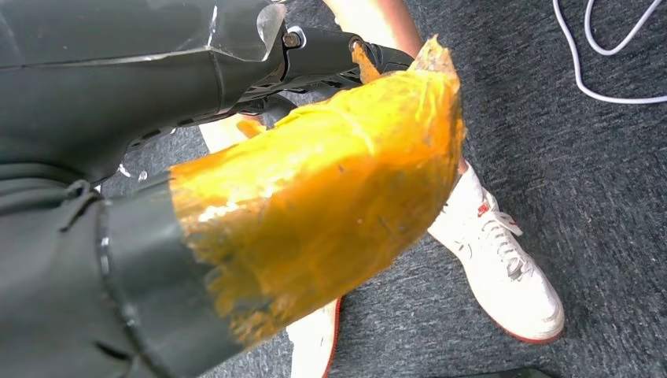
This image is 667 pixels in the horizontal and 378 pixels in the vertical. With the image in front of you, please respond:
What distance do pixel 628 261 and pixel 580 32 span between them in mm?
366

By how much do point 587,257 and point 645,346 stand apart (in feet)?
0.394

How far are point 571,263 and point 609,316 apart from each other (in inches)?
3.10

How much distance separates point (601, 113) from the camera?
0.509 metres

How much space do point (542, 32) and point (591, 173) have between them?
26.3 cm

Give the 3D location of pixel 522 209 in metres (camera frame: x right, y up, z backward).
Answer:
(0.298, -0.027, -0.537)

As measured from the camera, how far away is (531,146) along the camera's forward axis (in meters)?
0.550

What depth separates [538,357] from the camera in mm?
487

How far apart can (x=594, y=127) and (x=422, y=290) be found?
0.371m

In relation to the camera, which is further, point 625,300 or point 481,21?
point 481,21

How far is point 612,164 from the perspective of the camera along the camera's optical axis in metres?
0.488

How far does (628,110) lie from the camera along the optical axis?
19.37 inches

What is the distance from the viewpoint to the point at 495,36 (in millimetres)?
623

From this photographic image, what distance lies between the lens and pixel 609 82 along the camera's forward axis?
0.513 metres

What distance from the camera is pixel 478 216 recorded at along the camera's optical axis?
45.6cm

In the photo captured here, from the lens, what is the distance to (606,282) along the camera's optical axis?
46.3 centimetres

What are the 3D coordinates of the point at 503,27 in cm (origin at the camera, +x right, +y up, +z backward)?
(30.9, 30.3, -62.0)

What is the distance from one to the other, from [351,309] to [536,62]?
55.2 centimetres

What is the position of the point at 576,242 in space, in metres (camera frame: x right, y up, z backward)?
(0.351, -0.073, -0.490)
